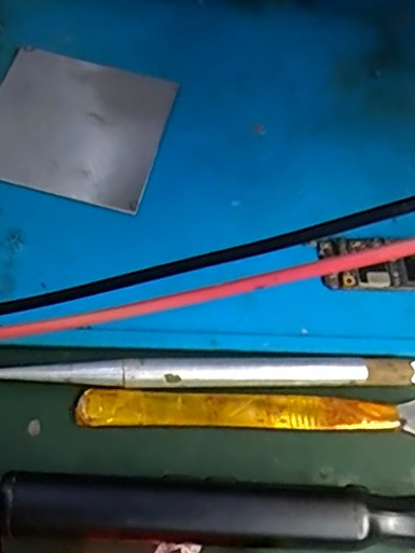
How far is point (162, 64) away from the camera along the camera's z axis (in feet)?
0.861

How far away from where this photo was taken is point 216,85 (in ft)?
0.841

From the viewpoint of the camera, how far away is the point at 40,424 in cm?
18.6

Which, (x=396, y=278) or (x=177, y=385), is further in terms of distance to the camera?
(x=396, y=278)

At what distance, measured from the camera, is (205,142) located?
24.4 centimetres

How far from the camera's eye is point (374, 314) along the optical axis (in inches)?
8.55

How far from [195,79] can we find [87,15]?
2.15 inches

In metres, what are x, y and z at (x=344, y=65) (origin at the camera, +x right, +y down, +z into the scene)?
(0.057, -0.088, 0.274)

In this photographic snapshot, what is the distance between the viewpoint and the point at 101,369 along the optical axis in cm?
18.9

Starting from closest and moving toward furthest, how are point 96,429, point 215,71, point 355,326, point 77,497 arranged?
point 77,497
point 96,429
point 355,326
point 215,71

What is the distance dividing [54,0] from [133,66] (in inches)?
1.78

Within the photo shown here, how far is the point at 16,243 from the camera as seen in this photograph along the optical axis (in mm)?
212

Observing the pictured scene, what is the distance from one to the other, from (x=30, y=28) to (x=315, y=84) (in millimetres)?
119

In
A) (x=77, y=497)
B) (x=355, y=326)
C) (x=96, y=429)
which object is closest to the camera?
(x=77, y=497)

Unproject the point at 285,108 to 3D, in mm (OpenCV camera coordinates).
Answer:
(30, -67, 258)

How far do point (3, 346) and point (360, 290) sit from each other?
0.119 meters

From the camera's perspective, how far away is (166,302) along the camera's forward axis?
16.4 centimetres

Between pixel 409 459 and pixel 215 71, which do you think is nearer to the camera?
pixel 409 459

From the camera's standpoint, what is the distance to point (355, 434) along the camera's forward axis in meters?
0.195

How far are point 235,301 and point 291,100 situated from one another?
0.098 m

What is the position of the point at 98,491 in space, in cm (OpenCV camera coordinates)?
(-2.9, 5.8, 16.8)

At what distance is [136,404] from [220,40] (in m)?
0.160

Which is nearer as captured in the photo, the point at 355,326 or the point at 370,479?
the point at 370,479
